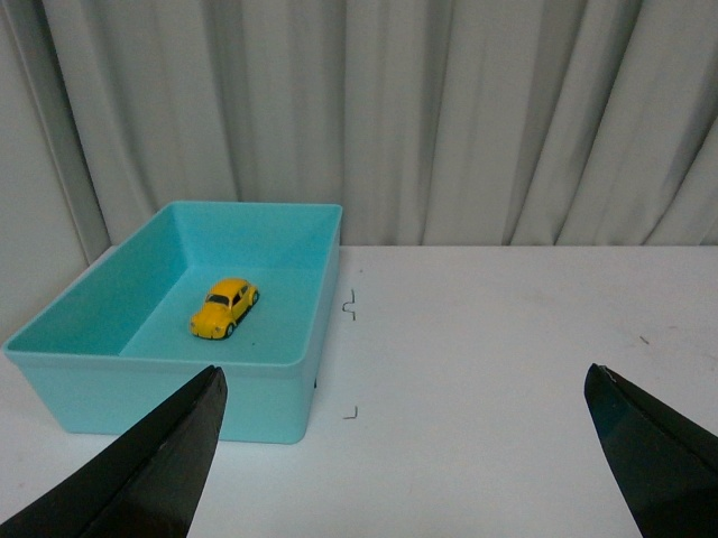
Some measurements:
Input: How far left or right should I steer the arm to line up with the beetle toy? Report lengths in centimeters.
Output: left 15.8 centimeters
